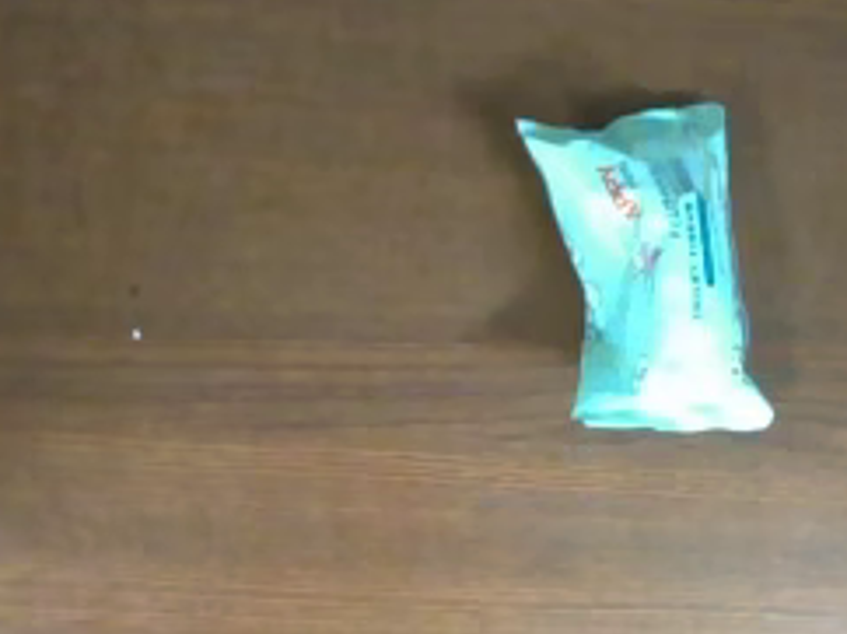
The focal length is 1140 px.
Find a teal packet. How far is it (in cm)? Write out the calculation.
Position in the image: (638, 173)
Opposite edges: (622, 119), (670, 427)
Size in pixels = √((670 − 622)² + (427 − 119)²) = 312 px
Physical size ≈ 11.3 cm
Distance = focal length × physical size / size in pixels = 1140 × 11.3 / 312 = 41.3 cm
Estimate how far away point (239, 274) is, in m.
0.420
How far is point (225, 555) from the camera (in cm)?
41.6
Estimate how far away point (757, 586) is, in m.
0.442
